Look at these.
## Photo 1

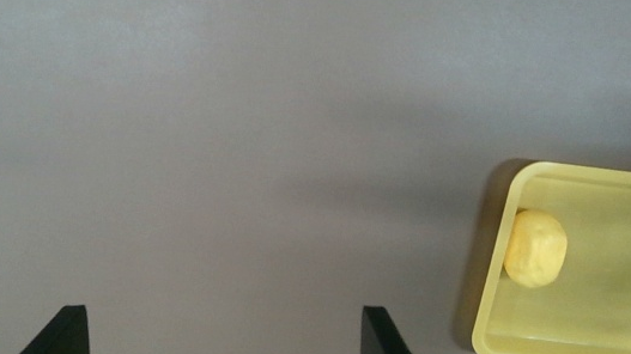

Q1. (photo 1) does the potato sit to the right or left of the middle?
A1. Right

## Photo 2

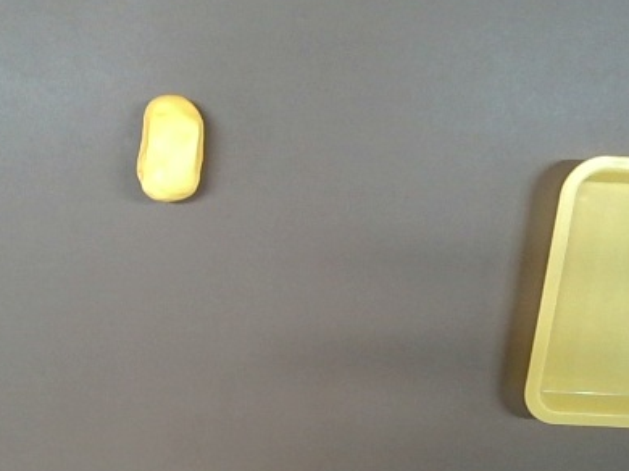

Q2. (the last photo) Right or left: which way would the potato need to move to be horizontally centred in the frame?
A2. Right

